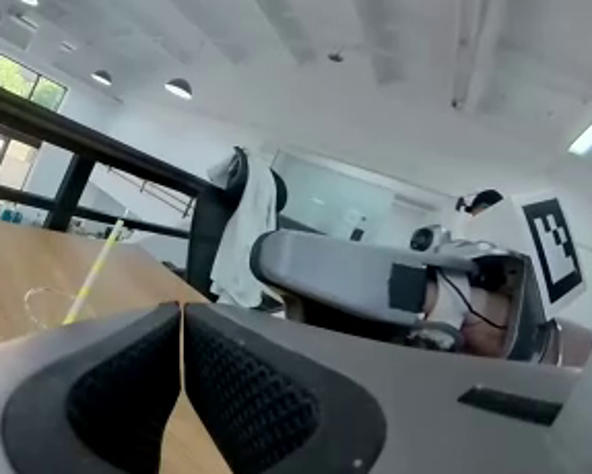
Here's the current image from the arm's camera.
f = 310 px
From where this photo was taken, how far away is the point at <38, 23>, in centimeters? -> 378 centimeters
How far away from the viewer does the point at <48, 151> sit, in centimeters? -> 478 centimeters
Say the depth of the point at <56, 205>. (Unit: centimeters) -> 68 centimeters
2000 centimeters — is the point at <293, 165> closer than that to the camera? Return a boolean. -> true
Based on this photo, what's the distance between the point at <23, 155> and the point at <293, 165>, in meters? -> 5.86 meters
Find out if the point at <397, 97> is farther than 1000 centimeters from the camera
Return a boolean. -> false
